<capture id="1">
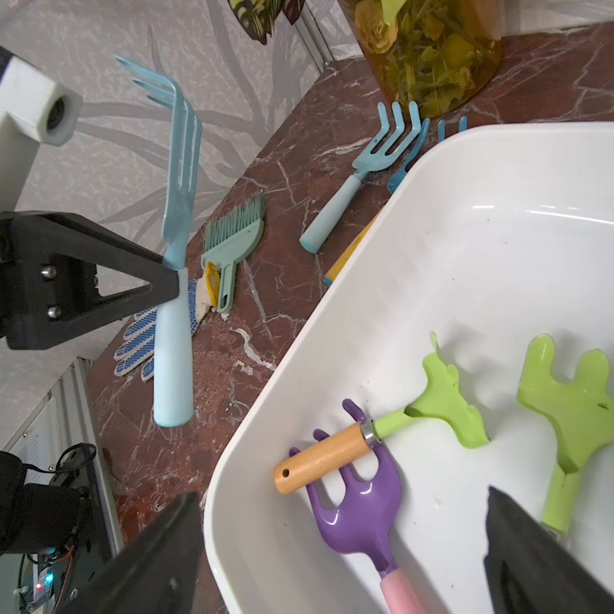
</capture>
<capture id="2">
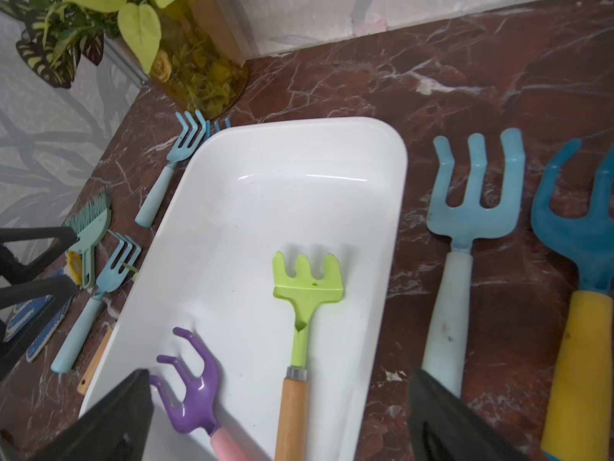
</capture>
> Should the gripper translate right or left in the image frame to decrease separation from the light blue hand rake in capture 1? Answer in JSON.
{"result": "left"}
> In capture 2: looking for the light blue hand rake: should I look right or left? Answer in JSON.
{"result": "right"}
